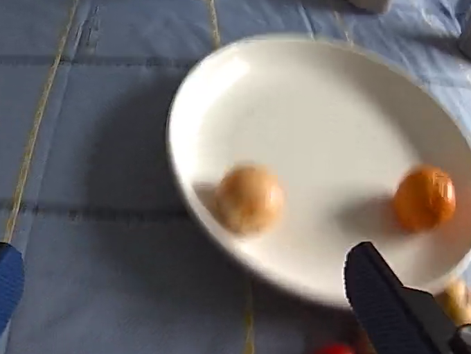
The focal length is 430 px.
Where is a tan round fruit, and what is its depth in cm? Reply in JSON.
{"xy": [250, 200], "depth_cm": 25.5}
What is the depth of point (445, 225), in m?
0.270
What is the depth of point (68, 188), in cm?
29.5
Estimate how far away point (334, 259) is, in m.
0.260
